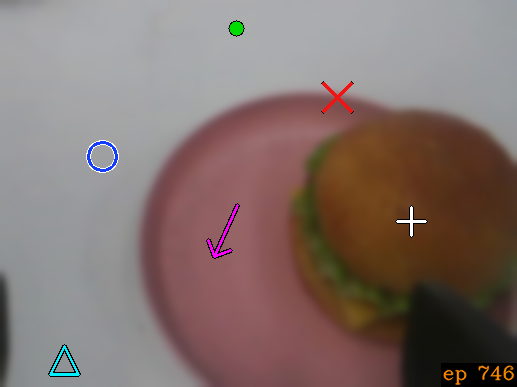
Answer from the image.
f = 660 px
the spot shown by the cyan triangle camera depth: 36.1 cm.
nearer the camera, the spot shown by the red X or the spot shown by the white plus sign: The spot shown by the white plus sign.
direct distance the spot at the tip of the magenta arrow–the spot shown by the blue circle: 10.3 cm.
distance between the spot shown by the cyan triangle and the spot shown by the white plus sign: 19.8 cm.
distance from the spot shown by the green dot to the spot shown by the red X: 10.9 cm.
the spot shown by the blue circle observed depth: 42.4 cm.
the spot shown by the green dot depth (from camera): 48.5 cm.
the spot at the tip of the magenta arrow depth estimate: 38.9 cm.
